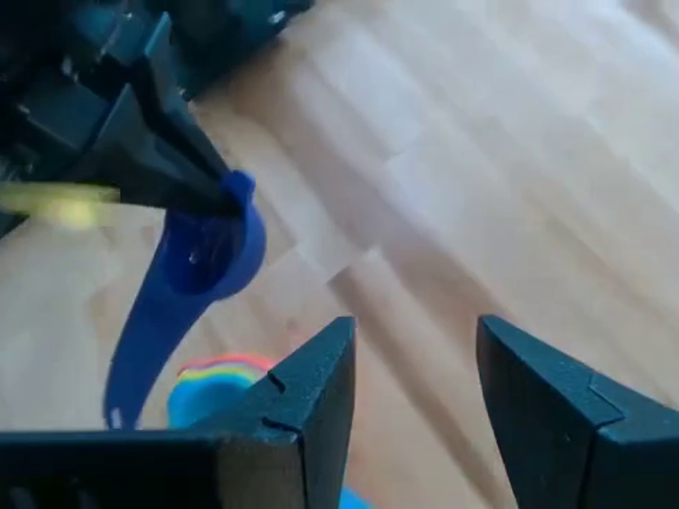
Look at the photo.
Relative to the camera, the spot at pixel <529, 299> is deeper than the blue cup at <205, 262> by 10 cm.
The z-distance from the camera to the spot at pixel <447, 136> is 35 cm.
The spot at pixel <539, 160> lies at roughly 32 cm from the camera.
